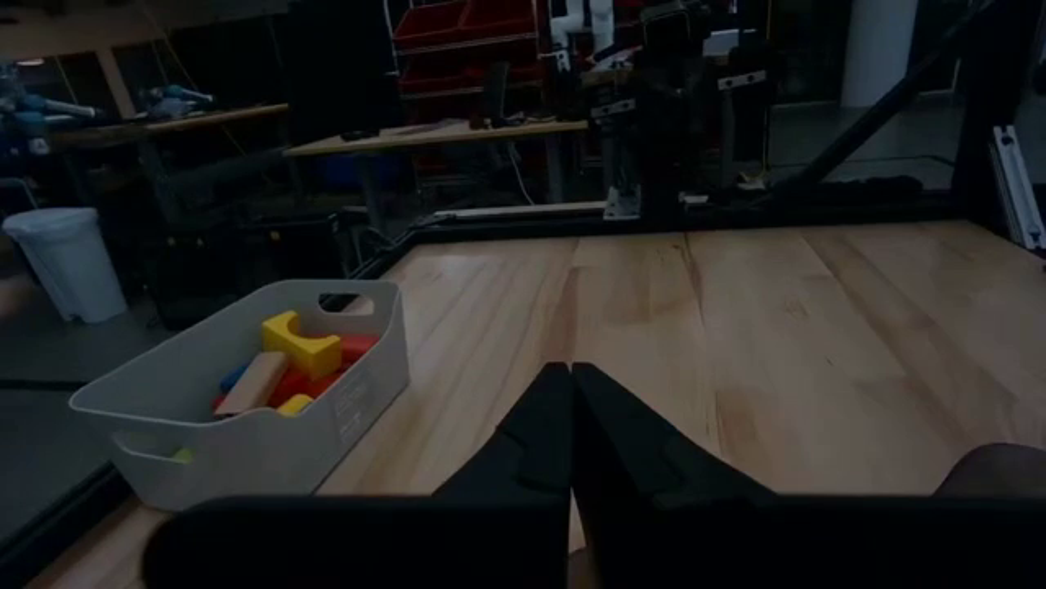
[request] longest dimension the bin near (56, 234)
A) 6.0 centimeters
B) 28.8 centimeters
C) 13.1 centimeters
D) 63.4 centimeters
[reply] D)
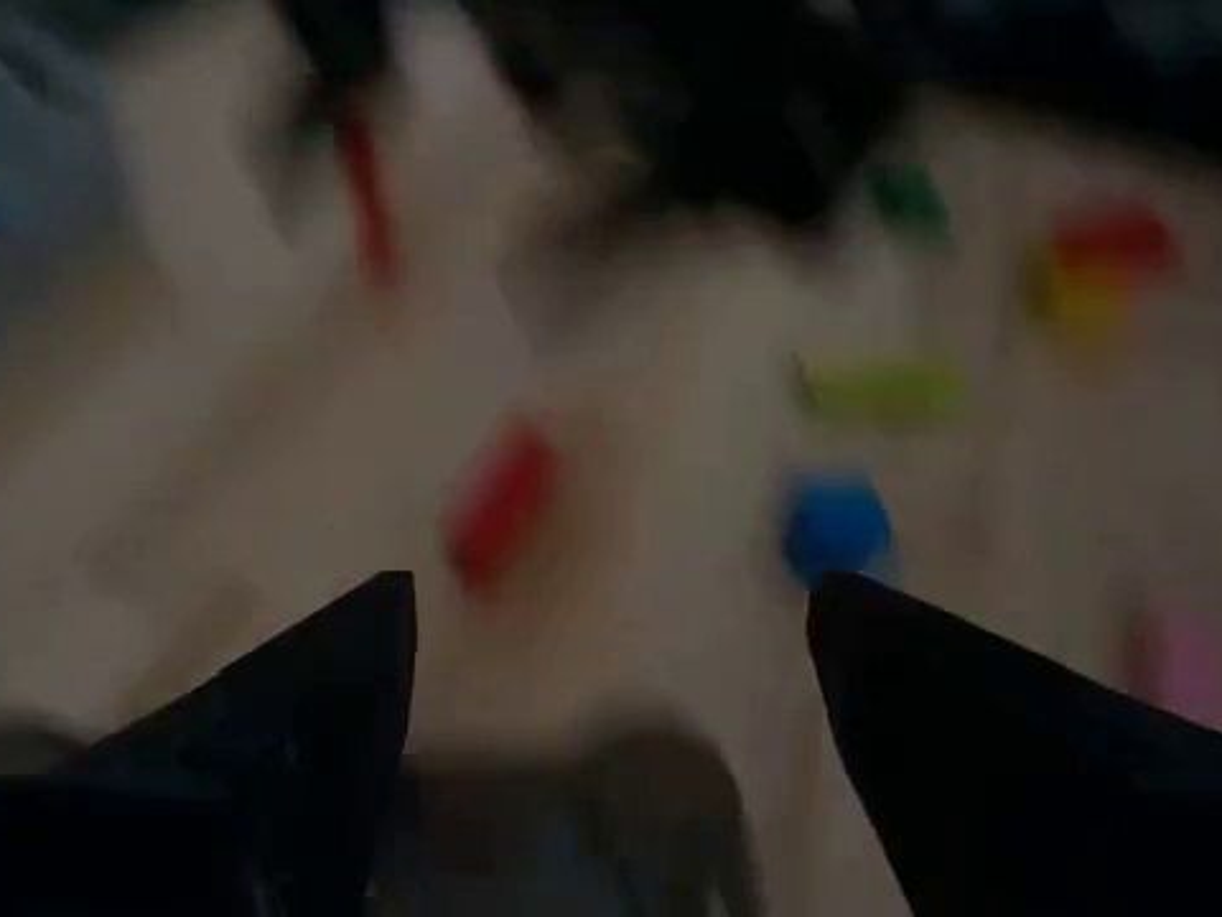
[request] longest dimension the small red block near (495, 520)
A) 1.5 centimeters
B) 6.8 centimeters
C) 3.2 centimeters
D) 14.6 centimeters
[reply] B)
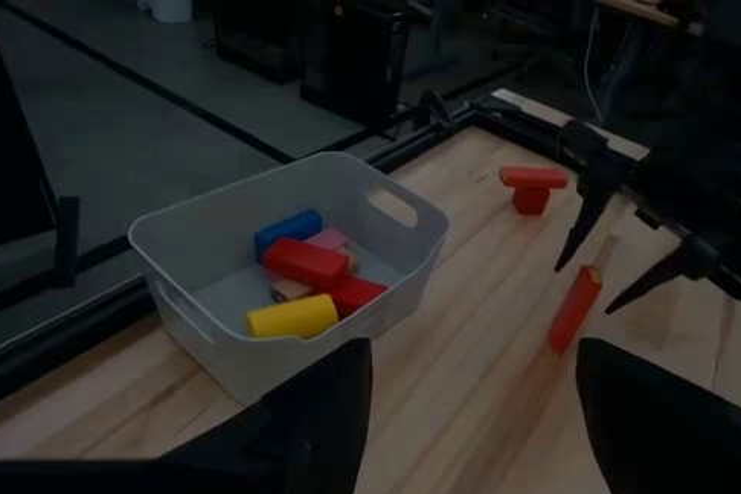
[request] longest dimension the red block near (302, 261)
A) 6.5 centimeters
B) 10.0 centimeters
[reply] A)
